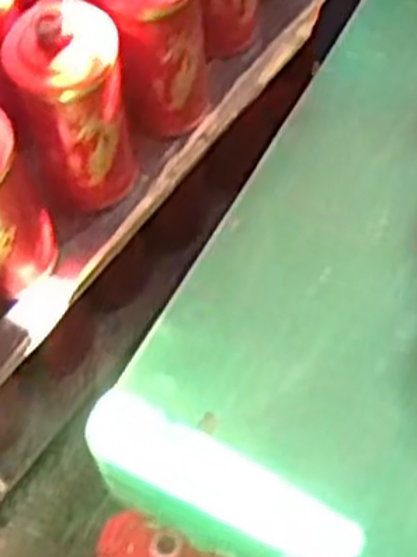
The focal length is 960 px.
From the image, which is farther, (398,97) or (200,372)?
(398,97)

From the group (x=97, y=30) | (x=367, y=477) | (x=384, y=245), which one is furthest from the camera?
(x=384, y=245)

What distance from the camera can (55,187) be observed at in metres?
0.86

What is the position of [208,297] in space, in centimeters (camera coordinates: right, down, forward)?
(0.0, 1.7, 87.2)

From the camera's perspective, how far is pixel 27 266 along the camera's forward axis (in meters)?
0.81

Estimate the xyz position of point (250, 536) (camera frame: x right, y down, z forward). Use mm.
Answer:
(34, 209, 779)

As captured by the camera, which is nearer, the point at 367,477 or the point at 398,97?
the point at 367,477

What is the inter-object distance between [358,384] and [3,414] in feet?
1.18

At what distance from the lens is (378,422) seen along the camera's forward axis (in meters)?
0.83

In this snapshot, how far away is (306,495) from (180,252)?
1.236ft

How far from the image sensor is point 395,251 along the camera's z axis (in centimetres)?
91.8

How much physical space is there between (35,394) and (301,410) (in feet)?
1.00

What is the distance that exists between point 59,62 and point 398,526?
0.46m

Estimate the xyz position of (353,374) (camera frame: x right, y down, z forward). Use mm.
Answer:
(129, 86, 853)

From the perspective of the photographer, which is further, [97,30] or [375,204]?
[375,204]

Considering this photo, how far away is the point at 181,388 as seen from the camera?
848 millimetres

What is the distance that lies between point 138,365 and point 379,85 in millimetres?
400

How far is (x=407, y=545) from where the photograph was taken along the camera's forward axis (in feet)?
2.58

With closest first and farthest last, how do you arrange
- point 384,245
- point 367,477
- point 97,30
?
point 97,30 → point 367,477 → point 384,245

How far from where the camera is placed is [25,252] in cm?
80.0

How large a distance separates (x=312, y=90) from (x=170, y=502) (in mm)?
448

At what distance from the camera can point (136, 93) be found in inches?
32.31

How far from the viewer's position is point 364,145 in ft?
3.20
